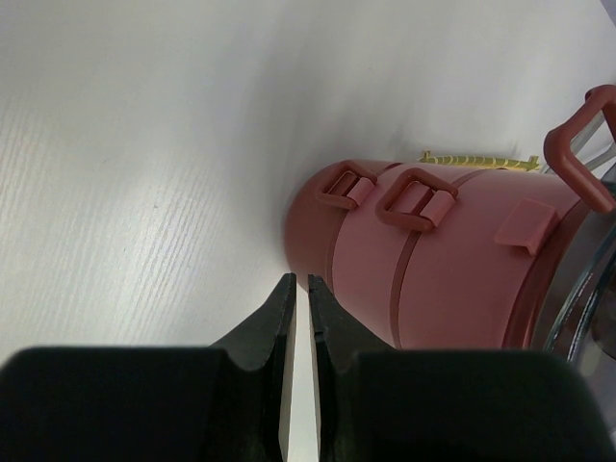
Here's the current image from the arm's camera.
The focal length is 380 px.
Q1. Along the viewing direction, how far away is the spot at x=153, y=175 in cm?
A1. Around 28.5cm

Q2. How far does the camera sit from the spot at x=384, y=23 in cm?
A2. Around 35.6cm

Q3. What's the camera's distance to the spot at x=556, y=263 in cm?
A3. Around 14.3cm

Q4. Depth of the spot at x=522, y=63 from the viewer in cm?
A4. Around 46.6cm

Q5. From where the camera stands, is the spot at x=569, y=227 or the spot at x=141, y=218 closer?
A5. The spot at x=569, y=227

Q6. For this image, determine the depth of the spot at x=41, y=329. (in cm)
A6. Around 27.0cm

